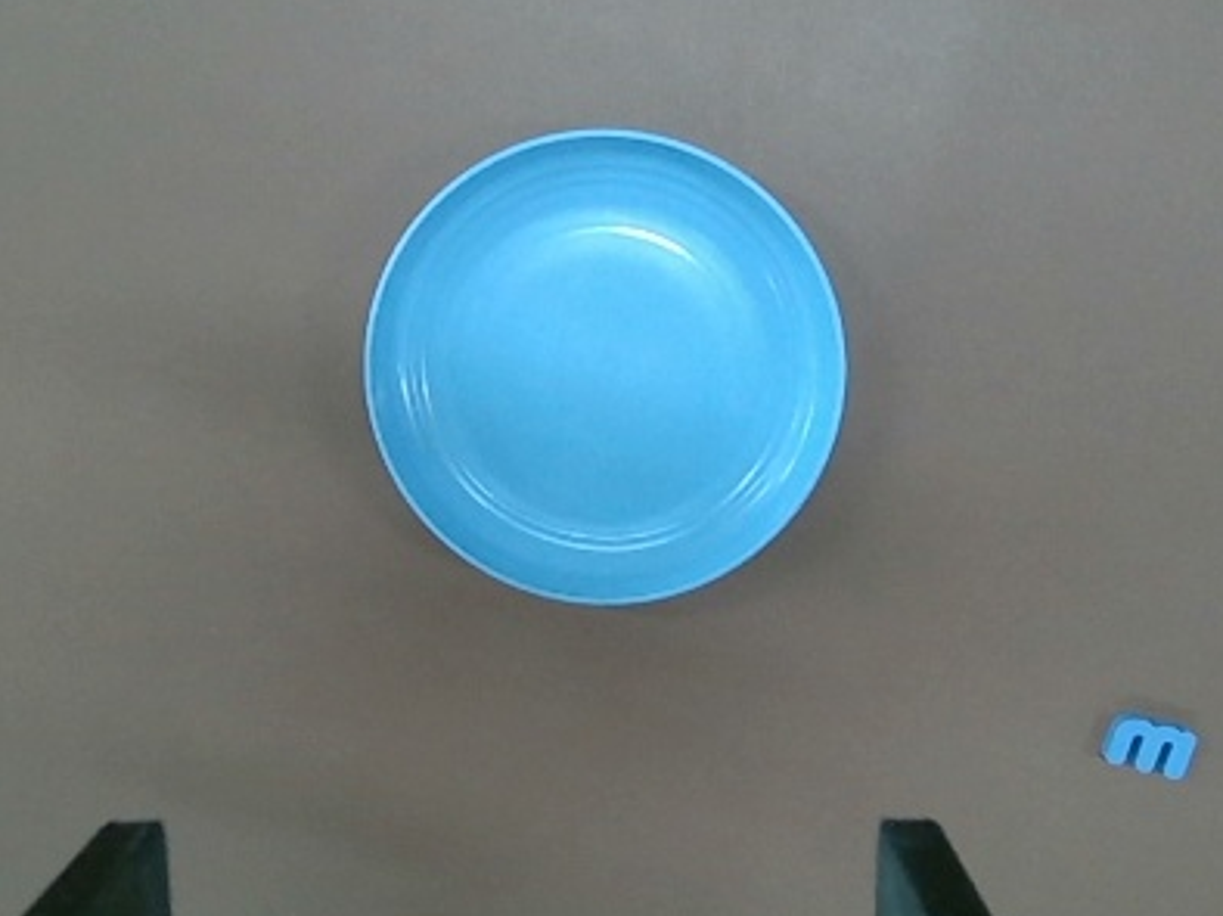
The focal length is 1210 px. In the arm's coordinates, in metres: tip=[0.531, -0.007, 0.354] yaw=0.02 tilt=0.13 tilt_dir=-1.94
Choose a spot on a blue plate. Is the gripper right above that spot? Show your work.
Blue plate: at (606, 367)
Going straight down, the gripper lands at: (620, 362)
Error right in the picture ≈ -0.005 m
Error up in the picture ≈ -0.002 m
Picture right, in the arm's axes = (cos(yaw), sin(yaw)) = (cos(0.02), sin(0.02)) = (1.000, 0.020)
Picture up, in the arm's axes = (-sin(yaw), cos(yaw)) = (-0.020, 1.000)
Move = error right × picture right + error up × picture up = -0.005 × (1.000, 0.020) + (-0.002) × (-0.020, 1.000) = (-0.005, -0.002) m
Goal = tip + move = (0.531, -0.007) + (-0.005, -0.002) = (0.526, -0.009) m
Length of the move = √((-0.005)² + (-0.002)²) = 0.005 m
Lined up (within 0.02 m)? 0.005 < 0.02, so yes
